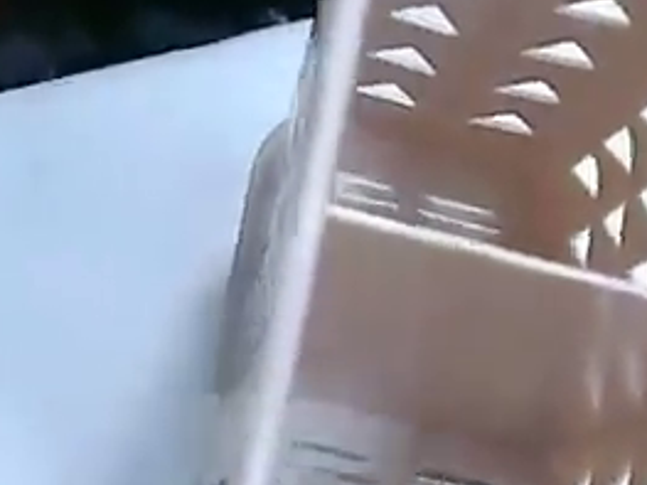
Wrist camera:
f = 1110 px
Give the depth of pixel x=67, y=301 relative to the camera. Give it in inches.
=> Around 9.2 in
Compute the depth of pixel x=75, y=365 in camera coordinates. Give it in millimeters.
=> Around 229 mm
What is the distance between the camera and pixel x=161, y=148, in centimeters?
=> Around 24.1 cm
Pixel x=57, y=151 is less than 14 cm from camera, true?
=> No
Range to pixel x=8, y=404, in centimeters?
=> Around 22.9 cm
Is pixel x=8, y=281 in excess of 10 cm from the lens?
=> Yes
